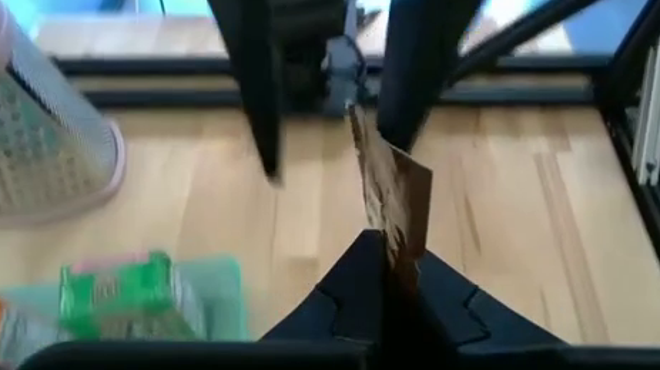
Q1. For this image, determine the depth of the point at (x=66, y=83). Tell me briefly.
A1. Depth: 44 cm.

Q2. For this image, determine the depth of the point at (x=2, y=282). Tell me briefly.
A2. Depth: 45 cm.

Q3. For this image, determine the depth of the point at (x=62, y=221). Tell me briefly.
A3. Depth: 48 cm.

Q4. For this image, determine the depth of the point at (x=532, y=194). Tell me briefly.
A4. Depth: 49 cm.

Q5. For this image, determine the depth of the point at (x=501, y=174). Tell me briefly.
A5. Depth: 50 cm.

